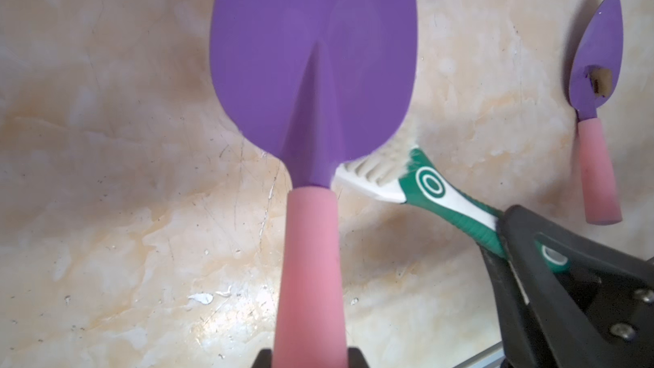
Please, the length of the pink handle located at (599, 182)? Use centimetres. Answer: That's around 10.3cm.
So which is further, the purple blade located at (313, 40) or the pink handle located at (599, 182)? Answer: The pink handle sits farther back.
